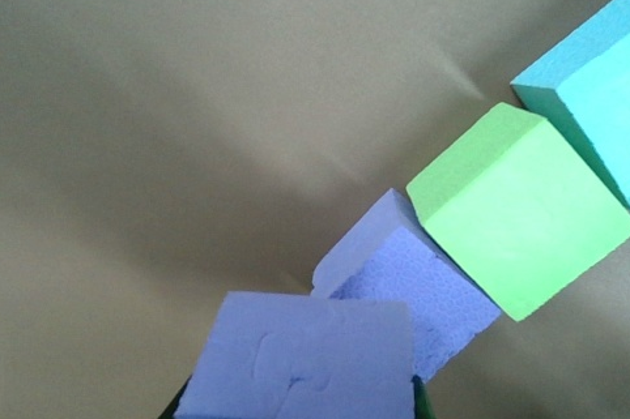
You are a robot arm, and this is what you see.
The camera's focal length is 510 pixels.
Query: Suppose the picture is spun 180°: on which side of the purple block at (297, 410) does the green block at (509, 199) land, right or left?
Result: left
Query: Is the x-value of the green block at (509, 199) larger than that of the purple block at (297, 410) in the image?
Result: yes
